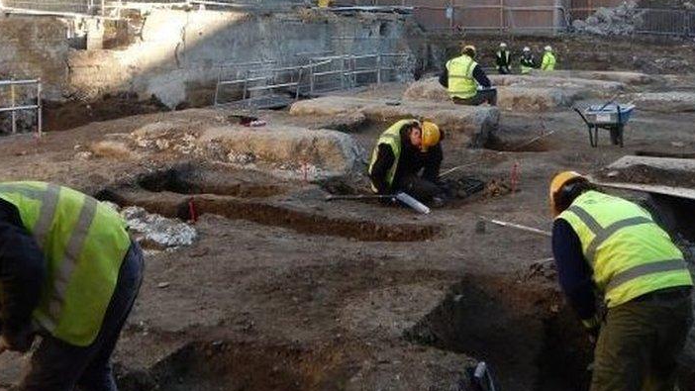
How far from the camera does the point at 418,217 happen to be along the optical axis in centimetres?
1009

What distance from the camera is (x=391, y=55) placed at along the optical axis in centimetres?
2813

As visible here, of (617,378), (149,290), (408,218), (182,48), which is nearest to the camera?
(617,378)

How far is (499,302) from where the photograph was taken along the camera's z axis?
25.1 feet

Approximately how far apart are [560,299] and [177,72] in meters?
12.5

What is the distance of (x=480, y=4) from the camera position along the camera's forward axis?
36.6 m

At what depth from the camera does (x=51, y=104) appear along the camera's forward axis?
16089 mm

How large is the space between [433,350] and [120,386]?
6.02 feet

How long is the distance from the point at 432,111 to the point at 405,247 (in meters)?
6.79

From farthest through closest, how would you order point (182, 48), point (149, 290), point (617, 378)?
point (182, 48), point (149, 290), point (617, 378)

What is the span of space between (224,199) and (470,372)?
4.82 metres

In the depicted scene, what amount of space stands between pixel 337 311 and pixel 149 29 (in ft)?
40.3

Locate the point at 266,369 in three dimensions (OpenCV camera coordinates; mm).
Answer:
(-478, 1031, 6118)

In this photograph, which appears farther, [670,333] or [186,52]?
[186,52]

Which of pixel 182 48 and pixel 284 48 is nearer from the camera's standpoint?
pixel 182 48

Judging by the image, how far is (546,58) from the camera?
2854 cm

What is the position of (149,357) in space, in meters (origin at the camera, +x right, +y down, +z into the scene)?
(-1.14, 0.94, 5.95)

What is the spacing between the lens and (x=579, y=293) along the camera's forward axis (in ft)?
18.0

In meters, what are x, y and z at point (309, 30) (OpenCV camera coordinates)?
(-0.87, -3.79, 23.68)

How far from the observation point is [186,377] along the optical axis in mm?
6056

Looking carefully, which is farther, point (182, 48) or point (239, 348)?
point (182, 48)

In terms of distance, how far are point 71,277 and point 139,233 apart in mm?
4930

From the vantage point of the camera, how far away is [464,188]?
11.6 m
